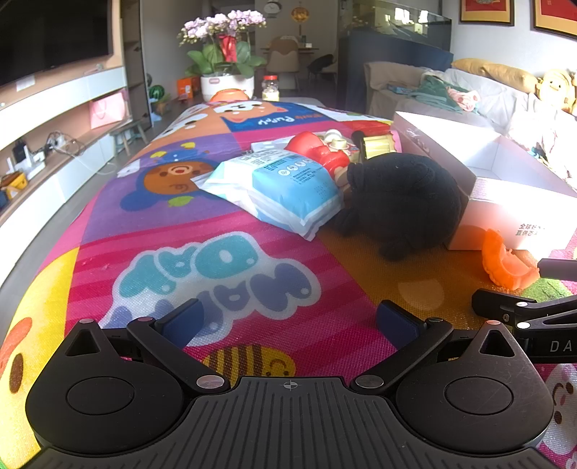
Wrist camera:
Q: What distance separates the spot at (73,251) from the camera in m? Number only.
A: 0.18
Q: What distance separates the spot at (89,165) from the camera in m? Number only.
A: 1.48
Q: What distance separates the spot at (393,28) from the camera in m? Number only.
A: 1.70
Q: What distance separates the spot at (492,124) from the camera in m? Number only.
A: 1.08
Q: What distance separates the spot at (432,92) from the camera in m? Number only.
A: 1.26
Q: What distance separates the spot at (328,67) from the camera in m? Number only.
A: 3.30
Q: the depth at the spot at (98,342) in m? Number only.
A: 0.07
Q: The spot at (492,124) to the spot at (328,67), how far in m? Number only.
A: 2.93
